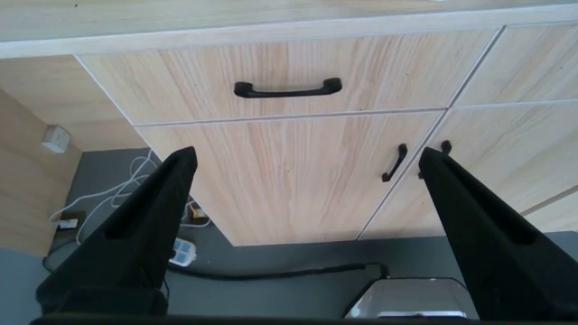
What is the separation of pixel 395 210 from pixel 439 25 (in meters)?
0.560

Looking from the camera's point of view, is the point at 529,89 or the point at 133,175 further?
the point at 133,175

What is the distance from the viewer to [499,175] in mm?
641

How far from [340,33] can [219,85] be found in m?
0.152

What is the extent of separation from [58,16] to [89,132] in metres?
0.987

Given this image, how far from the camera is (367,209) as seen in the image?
2.559ft

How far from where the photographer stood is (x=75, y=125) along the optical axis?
1.111 metres

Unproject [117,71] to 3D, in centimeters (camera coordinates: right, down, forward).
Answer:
(-19.3, -10.6, 33.9)

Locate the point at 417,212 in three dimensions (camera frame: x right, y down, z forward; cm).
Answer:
(34.3, 12.3, 81.9)

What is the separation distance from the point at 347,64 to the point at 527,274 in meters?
0.309

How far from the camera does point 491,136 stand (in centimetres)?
49.9

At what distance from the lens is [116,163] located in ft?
3.988

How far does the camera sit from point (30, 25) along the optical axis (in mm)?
305

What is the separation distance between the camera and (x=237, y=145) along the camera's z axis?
1.589 ft

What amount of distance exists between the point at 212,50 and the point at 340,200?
48.4 centimetres

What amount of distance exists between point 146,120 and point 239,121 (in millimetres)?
127

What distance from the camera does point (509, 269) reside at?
0.080 m

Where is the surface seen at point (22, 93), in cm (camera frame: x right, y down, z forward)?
(-85.3, -23.4, 96.6)

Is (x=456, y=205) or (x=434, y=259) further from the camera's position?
(x=434, y=259)

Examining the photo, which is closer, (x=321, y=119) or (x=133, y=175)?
(x=321, y=119)

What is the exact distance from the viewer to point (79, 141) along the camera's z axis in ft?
3.922

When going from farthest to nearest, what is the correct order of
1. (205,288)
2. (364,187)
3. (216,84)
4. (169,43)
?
1. (205,288)
2. (364,187)
3. (216,84)
4. (169,43)

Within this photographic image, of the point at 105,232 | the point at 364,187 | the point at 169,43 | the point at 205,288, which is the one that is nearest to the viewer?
the point at 105,232
